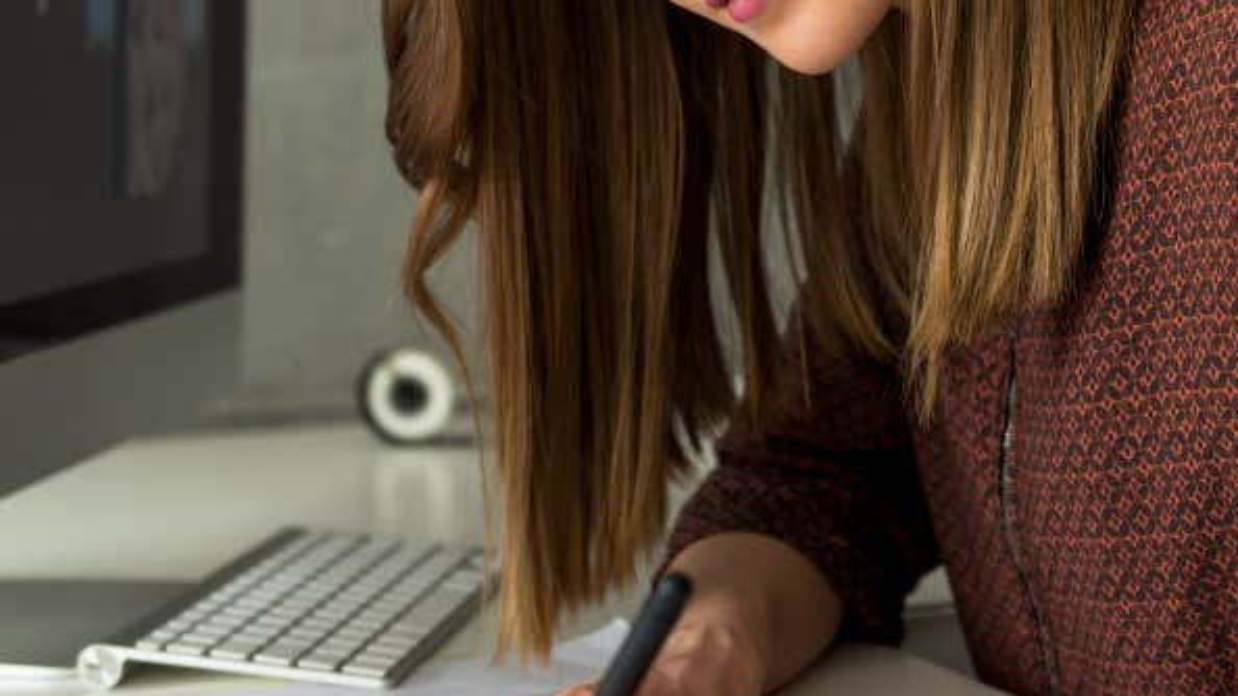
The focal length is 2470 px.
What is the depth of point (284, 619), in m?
1.339
